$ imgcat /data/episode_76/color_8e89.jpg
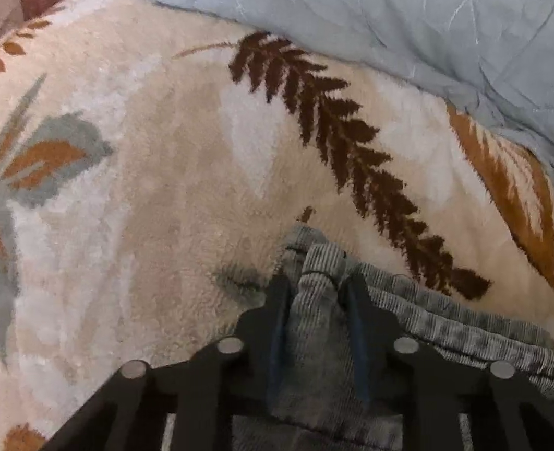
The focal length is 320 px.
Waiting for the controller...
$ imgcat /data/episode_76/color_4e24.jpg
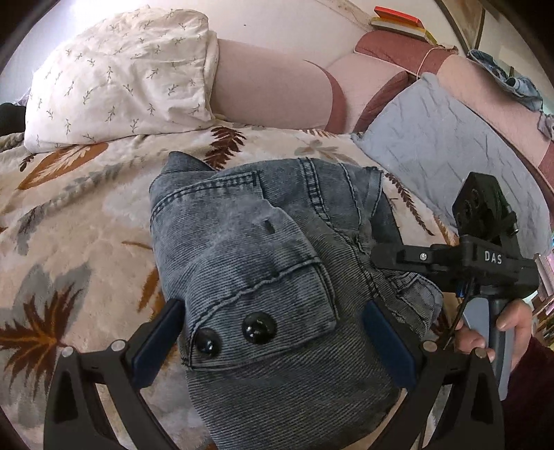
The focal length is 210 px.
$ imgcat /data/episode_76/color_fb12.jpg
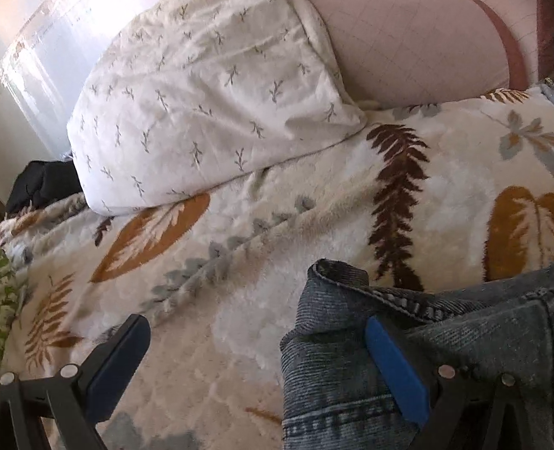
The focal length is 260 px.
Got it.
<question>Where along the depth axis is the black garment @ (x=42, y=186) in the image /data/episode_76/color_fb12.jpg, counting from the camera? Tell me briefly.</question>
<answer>Maybe 13.2 inches.</answer>
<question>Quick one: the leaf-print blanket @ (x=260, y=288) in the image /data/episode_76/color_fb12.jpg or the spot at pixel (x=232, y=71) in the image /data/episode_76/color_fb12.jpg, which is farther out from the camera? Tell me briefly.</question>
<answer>The more distant is the spot at pixel (x=232, y=71) in the image /data/episode_76/color_fb12.jpg.</answer>
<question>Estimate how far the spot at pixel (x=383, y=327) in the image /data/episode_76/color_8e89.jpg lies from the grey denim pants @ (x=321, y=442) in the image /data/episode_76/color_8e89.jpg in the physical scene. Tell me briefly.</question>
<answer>About 2.6 inches.</answer>
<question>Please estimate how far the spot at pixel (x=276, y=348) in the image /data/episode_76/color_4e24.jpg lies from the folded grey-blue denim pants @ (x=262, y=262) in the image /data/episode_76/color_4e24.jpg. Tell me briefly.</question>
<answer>approx 1.5 inches</answer>
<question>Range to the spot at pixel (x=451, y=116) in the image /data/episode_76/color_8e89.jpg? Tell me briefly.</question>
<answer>The camera is 7.8 inches from the spot at pixel (x=451, y=116) in the image /data/episode_76/color_8e89.jpg.</answer>
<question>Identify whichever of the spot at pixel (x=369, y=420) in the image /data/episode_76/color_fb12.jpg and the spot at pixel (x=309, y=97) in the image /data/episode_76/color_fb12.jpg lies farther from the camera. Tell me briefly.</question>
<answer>The spot at pixel (x=309, y=97) in the image /data/episode_76/color_fb12.jpg is further.</answer>
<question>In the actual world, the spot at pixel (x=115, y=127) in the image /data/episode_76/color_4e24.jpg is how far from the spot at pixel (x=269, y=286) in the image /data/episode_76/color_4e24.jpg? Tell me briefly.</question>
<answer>That's roughly 13.1 inches.</answer>
